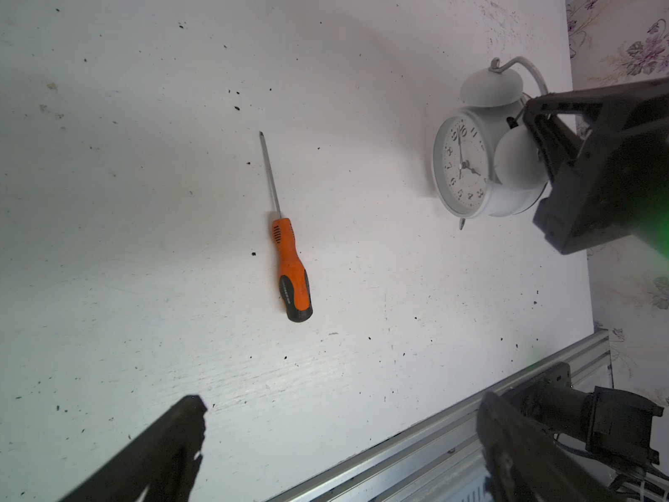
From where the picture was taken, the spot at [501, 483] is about 8.2 cm away.
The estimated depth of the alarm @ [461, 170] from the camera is 28.4 cm.
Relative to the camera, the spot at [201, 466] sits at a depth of 21.8 cm.
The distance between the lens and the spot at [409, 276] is 32.9 cm.
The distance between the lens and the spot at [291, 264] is 23.8 cm.
